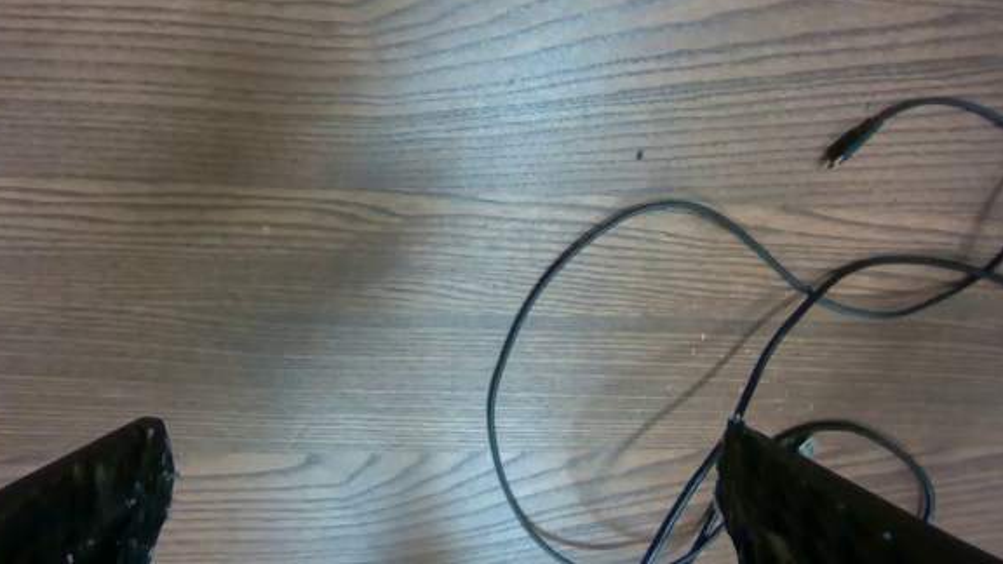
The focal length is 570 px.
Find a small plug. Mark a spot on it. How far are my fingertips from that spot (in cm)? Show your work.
Where the fingertips would meet: pixel (447, 452), depth ~ 9.5 cm
Small plug: pixel (840, 152), depth ~ 34.0 cm
Forward = object depth - fingertip depth = 34.0 - 9.5 = 24.5 cm
Right of the fingertips ~ 23.6 cm
Down from the fingertips ~ -9.4 cm
Straight-line distance = sqrt(forward**2 + right**2 + down**2) = sqrt(24.5**2 + 23.6**2 + (-9.4)**2) = 35.3 cm
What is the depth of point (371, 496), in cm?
35.8
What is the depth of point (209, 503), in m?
0.348
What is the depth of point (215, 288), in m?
0.320
